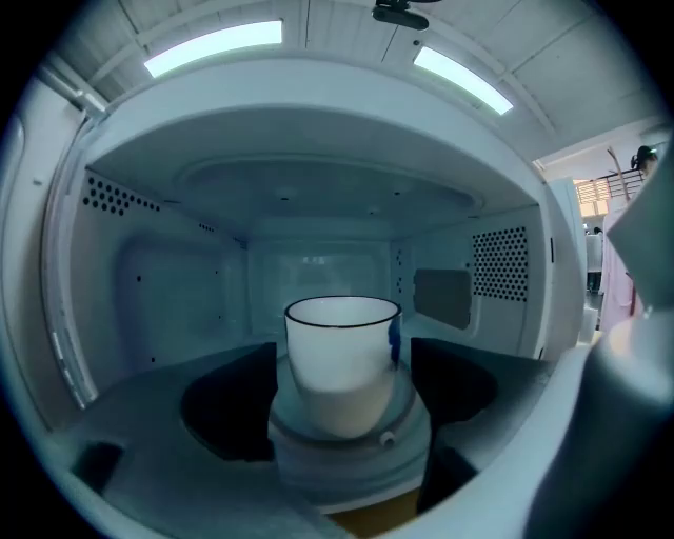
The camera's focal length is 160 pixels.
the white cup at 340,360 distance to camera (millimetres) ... 87
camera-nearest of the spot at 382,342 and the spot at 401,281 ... spot at 382,342
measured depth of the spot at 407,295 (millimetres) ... 281
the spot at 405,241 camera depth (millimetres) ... 276
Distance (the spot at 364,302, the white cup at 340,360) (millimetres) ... 57
